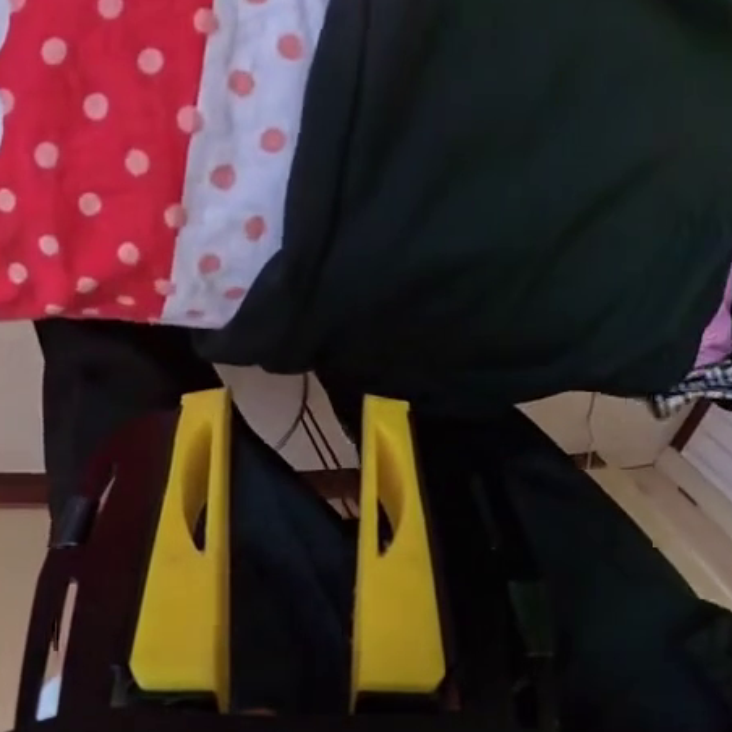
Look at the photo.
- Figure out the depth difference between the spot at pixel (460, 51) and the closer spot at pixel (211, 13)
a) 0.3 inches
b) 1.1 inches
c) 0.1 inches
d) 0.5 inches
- b) 1.1 inches
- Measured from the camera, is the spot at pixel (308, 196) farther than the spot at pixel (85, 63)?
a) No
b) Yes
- b) Yes
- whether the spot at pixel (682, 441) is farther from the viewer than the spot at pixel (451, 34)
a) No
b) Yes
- b) Yes
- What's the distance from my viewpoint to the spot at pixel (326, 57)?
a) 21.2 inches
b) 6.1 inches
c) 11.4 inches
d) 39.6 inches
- b) 6.1 inches
